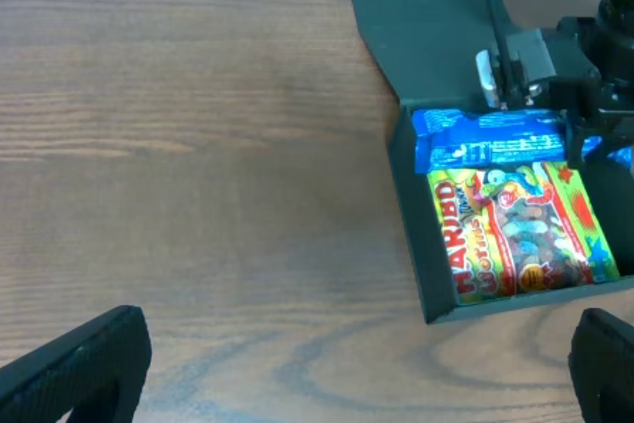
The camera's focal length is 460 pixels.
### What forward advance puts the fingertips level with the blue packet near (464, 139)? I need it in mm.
286

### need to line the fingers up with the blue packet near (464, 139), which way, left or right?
right

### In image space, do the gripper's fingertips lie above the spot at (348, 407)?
yes

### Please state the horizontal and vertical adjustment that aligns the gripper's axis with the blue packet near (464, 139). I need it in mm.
right 90, then down 76

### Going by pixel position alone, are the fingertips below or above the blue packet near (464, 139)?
below

